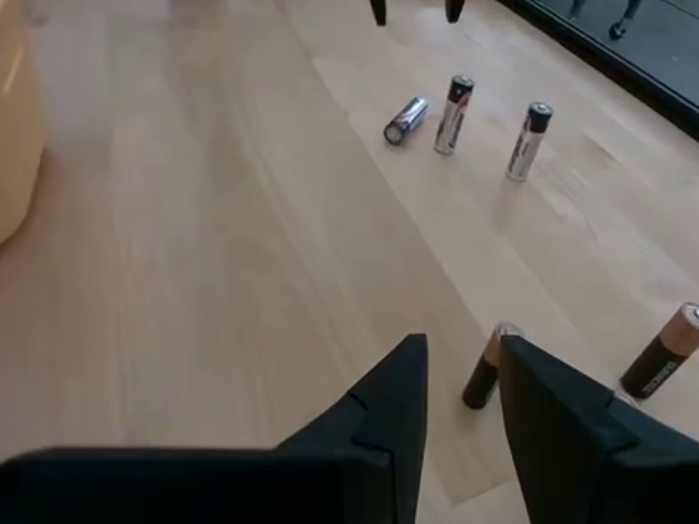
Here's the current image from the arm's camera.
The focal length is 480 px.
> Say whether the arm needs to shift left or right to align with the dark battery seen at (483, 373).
Right.
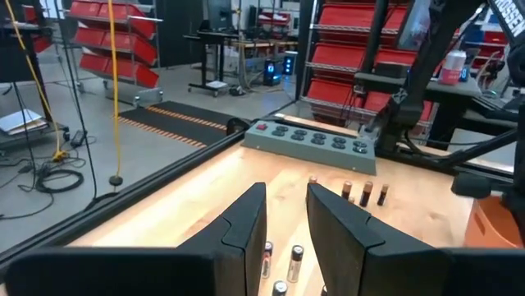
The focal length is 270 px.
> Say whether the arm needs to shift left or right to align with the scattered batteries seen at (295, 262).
Right.
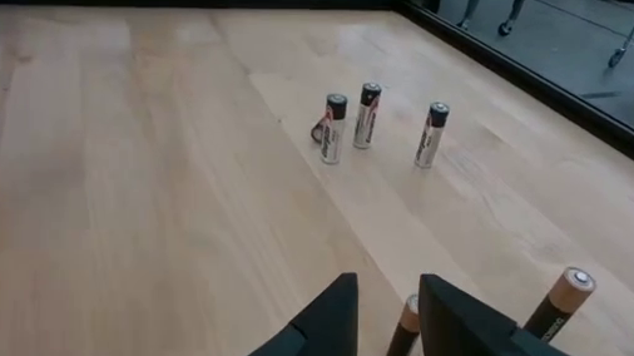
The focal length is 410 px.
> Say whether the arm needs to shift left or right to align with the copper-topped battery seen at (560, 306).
Right.
